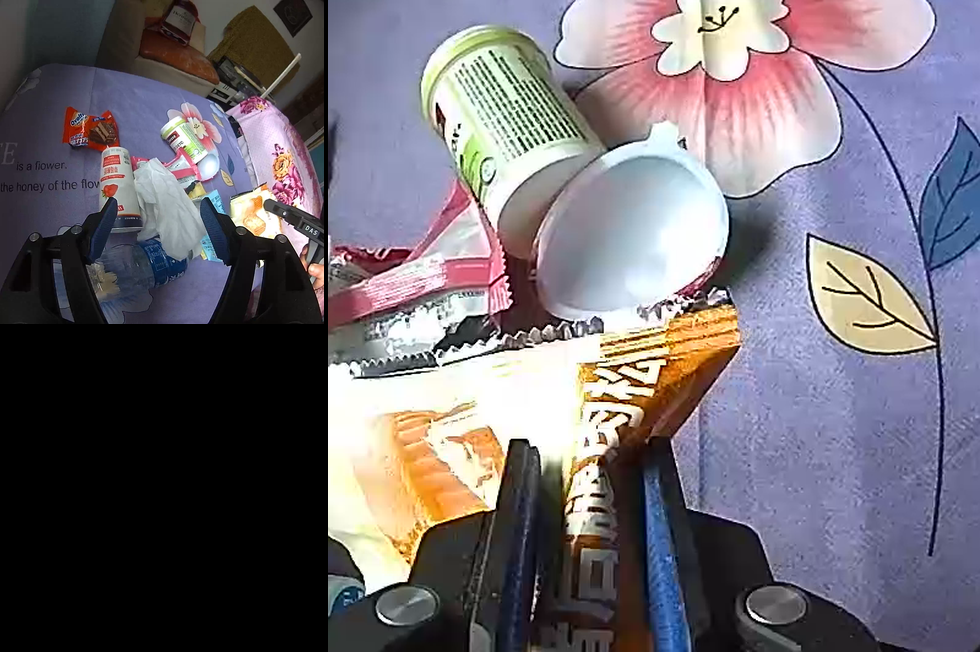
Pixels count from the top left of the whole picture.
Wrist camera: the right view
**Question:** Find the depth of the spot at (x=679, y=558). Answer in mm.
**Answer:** Roughly 89 millimeters

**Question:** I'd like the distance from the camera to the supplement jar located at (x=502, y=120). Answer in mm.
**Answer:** Roughly 253 millimeters

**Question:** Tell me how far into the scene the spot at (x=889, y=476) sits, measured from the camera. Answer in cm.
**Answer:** Roughly 21.3 centimeters

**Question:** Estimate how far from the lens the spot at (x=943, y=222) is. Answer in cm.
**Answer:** Roughly 24.1 centimeters

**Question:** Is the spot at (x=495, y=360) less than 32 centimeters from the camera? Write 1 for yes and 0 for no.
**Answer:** 1

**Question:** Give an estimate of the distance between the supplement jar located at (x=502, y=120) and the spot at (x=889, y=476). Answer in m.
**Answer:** Roughly 0.174 meters

